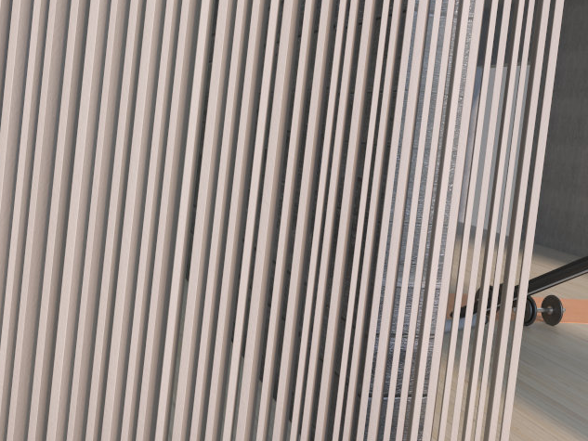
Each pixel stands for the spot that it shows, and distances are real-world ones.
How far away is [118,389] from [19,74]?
1.82 feet

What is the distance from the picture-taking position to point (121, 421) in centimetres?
149

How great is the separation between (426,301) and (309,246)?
1.10m

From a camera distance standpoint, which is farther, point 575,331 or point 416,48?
point 575,331

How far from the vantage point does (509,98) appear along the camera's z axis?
5.19 ft

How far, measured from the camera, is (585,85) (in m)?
8.26

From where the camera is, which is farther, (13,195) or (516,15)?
(516,15)

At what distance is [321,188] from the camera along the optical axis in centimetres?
150

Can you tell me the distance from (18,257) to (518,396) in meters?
2.37

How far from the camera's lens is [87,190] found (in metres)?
1.41

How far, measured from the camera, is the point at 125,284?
1431mm

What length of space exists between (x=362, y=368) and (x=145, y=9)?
1.14 metres

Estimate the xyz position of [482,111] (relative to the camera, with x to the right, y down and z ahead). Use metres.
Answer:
(0.37, -0.21, 1.57)

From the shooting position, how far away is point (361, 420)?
5.21 ft

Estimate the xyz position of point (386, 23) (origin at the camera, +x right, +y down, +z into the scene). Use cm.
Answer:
(17, -36, 150)

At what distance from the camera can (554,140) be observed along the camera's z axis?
8.75 meters

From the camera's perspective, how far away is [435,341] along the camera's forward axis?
1612 mm

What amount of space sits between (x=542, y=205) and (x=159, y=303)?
26.2ft

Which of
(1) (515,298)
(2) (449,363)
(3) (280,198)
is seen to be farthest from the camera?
(1) (515,298)

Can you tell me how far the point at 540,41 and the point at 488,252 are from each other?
43cm

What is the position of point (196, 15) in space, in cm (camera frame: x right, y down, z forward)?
(-17, -36, 144)

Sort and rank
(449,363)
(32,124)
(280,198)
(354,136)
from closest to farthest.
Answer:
(32,124) < (354,136) < (449,363) < (280,198)

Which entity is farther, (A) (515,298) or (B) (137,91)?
(A) (515,298)
